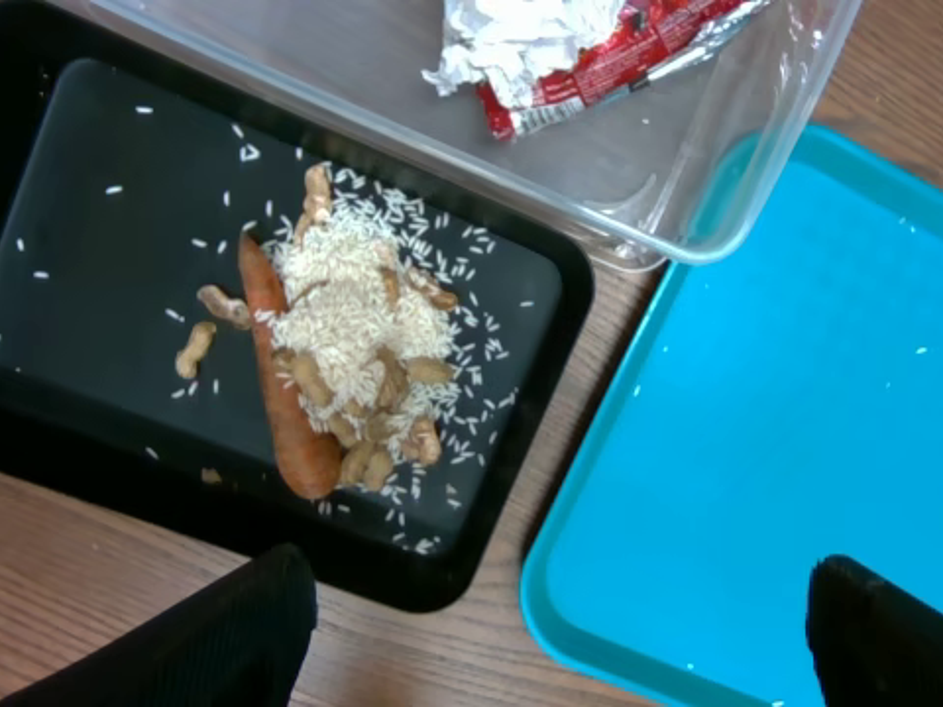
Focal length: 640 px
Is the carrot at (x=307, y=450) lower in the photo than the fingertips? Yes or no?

No

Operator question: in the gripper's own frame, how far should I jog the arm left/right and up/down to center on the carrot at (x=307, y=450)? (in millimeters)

Left: 117 millimeters, down: 95 millimeters

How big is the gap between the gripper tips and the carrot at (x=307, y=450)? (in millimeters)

~228 millimeters

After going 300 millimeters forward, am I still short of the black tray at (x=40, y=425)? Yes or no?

No

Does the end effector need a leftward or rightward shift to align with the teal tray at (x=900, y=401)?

Right

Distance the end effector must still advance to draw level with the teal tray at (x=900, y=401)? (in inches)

~9.1 inches

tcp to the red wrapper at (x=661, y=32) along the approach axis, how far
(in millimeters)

~248 millimeters

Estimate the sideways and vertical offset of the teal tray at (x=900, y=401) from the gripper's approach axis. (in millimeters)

Right: 185 millimeters, down: 103 millimeters

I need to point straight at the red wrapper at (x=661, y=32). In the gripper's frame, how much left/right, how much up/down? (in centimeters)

Right: 4.4 centimeters, up: 7.7 centimeters

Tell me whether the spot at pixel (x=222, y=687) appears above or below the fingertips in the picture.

Below

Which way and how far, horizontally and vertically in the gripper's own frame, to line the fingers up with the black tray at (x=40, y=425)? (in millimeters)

Left: 249 millimeters, down: 90 millimeters

